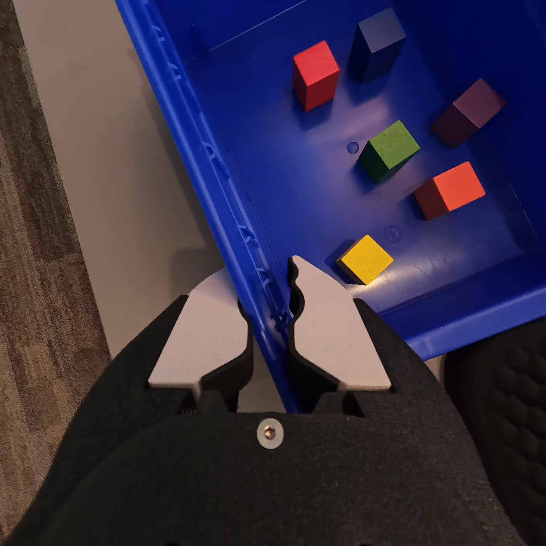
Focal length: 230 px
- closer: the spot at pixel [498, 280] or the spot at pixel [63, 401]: the spot at pixel [498, 280]
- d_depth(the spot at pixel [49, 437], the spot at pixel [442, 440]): 94.7 centimetres
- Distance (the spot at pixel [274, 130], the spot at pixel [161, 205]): 11.5 centimetres
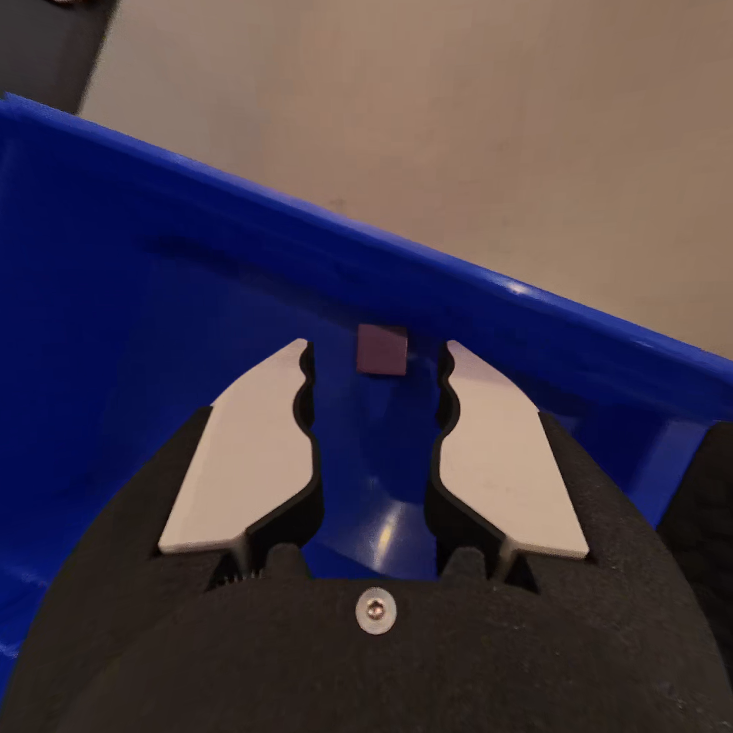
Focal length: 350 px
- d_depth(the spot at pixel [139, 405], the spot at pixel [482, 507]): 15.5 centimetres
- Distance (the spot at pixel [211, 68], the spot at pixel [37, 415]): 21.4 centimetres
